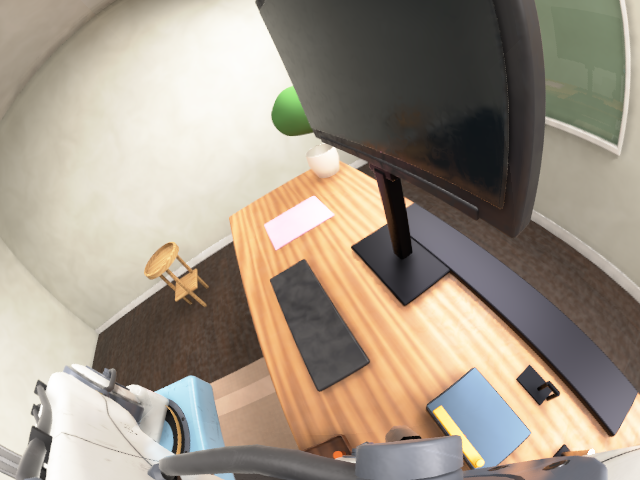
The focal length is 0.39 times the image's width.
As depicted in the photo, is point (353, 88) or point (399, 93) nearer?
point (399, 93)

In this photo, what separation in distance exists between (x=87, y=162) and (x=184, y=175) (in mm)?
1114

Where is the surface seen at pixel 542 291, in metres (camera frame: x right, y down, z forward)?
(1.394, 0.323, 1.086)

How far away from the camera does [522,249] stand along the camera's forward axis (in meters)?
1.345

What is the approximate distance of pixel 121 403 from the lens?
0.152 metres

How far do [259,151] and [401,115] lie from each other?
2268 millimetres

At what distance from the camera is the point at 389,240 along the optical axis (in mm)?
838

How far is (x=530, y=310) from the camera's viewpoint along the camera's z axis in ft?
1.516

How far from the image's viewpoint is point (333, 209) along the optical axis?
112.4 centimetres

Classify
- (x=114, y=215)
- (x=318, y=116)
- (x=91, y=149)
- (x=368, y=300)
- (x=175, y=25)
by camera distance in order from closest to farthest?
(x=318, y=116) → (x=368, y=300) → (x=175, y=25) → (x=91, y=149) → (x=114, y=215)

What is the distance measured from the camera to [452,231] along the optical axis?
0.751 m

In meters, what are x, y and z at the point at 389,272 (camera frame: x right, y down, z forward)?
(0.215, 0.101, 0.744)

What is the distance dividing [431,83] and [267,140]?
234.5 cm

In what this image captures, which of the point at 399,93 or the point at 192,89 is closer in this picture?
the point at 399,93

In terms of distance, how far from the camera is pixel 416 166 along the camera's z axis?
399 millimetres

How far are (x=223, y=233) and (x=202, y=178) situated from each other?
0.689 metres

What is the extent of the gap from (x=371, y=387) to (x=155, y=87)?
8.601ft

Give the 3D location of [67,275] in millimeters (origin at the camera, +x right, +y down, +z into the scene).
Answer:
(-3191, 449, 1941)

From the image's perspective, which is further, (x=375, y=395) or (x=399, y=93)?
(x=375, y=395)

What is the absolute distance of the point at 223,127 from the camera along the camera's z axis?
6.873ft

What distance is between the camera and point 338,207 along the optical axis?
1121mm

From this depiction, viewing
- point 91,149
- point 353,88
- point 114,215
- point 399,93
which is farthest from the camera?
point 114,215

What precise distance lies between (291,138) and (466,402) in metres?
2.561
